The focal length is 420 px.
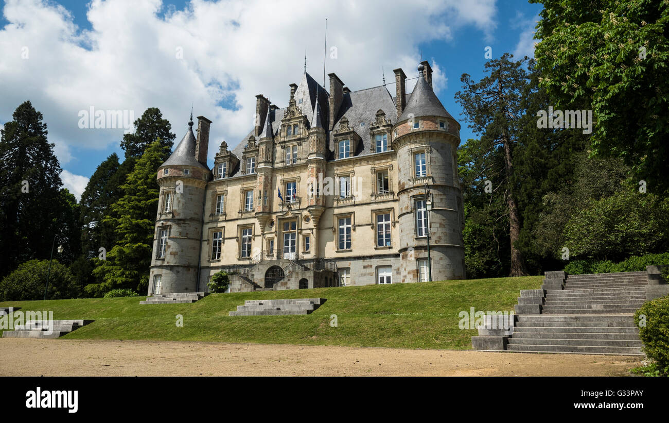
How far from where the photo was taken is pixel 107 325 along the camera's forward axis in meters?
20.9

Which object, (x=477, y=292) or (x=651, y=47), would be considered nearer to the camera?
(x=651, y=47)

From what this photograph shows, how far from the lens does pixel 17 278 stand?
3622 cm

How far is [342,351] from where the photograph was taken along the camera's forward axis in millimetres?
11984

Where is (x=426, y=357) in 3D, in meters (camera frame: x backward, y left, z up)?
(-10.04, -2.18, -3.47)

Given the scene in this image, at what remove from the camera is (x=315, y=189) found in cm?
3334

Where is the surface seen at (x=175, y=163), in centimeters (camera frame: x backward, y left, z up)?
(-3791, 1422, 429)

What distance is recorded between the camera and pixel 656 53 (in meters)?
10.2

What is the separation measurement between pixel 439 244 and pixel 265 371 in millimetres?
21197

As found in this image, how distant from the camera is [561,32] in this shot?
12.8 m

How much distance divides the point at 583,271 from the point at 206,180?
30664 millimetres

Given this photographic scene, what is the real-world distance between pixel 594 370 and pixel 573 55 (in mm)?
9312

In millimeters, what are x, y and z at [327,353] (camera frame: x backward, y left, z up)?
(-11312, 199, -3797)

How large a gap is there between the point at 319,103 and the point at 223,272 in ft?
55.1

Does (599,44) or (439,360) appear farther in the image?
(599,44)

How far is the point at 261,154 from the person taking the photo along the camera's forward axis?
3644 cm

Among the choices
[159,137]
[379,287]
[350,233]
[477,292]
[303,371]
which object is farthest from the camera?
[159,137]

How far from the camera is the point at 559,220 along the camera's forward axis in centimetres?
2694

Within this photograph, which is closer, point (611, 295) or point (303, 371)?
point (303, 371)

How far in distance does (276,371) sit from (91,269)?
42.9 meters

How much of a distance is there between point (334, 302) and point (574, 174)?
19.9m

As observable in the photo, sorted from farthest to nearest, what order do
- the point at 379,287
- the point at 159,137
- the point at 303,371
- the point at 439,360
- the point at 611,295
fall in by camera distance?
the point at 159,137 → the point at 379,287 → the point at 611,295 → the point at 439,360 → the point at 303,371

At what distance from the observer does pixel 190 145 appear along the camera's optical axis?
130 ft
